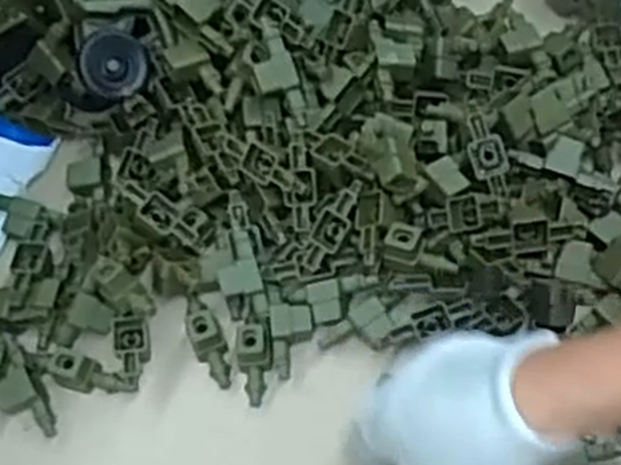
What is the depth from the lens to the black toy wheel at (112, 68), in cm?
61.2
